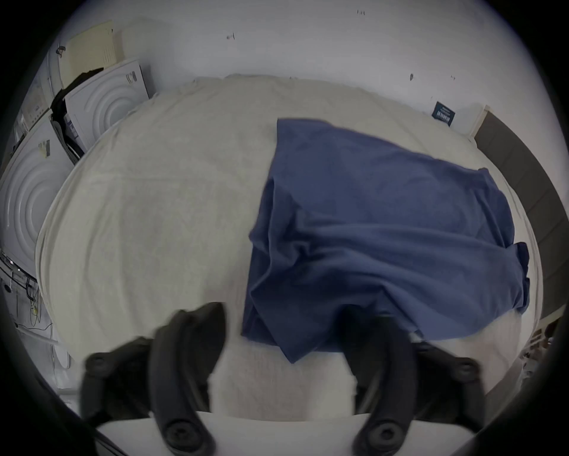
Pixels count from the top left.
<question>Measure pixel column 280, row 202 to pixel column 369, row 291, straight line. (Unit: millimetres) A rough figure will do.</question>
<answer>112</answer>
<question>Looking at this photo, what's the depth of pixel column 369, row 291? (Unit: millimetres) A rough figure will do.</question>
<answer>119</answer>
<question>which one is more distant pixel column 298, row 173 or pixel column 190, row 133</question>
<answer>pixel column 190, row 133</answer>
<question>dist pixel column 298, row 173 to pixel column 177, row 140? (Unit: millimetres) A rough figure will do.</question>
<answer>230</answer>
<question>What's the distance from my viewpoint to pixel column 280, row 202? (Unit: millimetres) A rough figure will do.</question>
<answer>158</answer>
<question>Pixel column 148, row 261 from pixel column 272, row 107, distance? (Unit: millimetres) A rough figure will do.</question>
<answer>352</answer>
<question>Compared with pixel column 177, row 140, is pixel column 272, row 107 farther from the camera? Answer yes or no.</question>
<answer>Yes.</answer>
